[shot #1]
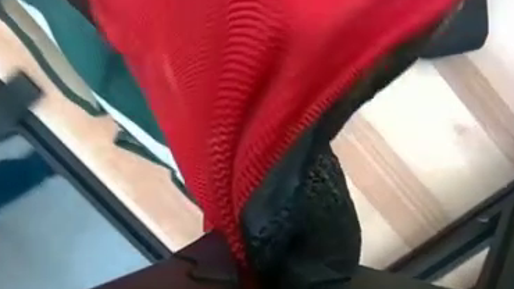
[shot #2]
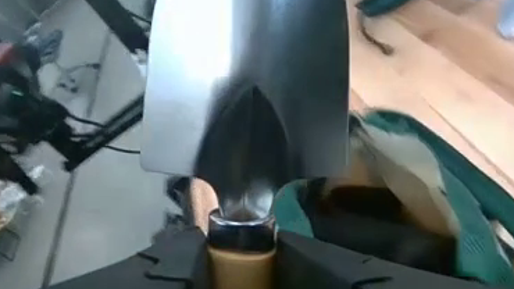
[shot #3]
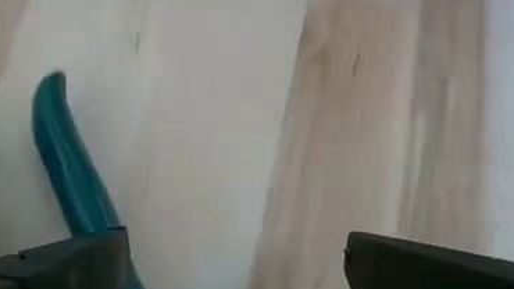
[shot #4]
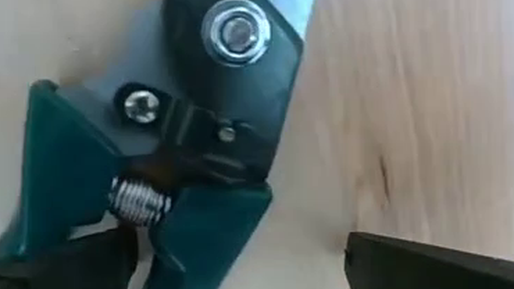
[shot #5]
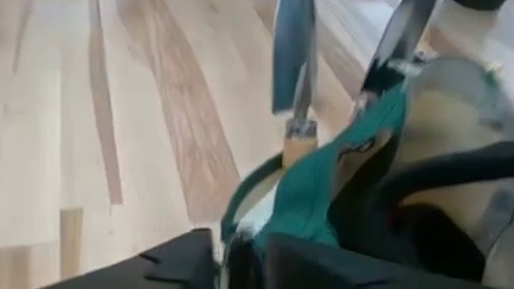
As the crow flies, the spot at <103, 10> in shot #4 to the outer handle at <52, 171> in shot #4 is three centimetres.
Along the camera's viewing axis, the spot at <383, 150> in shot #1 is thirty-three centimetres out.
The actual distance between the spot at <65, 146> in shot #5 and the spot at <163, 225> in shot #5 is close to eleven centimetres.
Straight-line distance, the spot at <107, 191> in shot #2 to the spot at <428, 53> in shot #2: two hundred forty-three centimetres.
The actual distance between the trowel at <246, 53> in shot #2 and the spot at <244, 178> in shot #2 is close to three centimetres.
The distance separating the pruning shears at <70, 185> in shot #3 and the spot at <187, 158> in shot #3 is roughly four centimetres.
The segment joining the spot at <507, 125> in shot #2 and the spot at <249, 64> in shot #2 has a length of thirty-six centimetres.
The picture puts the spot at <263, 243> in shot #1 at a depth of nine centimetres.
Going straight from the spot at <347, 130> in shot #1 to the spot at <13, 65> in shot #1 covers twenty-four centimetres.
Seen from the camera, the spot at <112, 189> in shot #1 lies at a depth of thirty-four centimetres.
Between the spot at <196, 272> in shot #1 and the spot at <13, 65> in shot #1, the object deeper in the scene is the spot at <13, 65> in shot #1.
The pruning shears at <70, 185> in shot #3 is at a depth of eleven centimetres.
